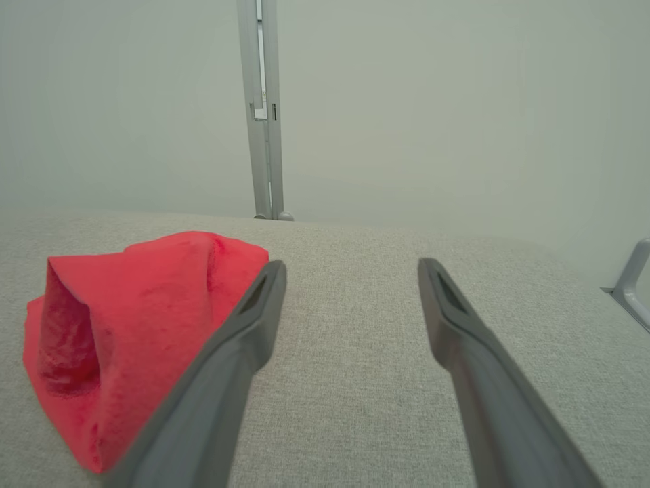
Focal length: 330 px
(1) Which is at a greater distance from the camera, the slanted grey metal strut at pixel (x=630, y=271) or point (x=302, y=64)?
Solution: Farther: the slanted grey metal strut at pixel (x=630, y=271)
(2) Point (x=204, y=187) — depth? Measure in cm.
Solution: That's 85.1 cm.
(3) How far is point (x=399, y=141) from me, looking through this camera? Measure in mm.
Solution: Roughly 766 mm.
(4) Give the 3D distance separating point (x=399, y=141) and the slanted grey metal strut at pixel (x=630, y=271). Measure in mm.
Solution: I get 727 mm.
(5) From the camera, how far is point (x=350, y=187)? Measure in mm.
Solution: That's 827 mm.
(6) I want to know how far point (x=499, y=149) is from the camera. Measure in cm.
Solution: Looks like 75.3 cm.
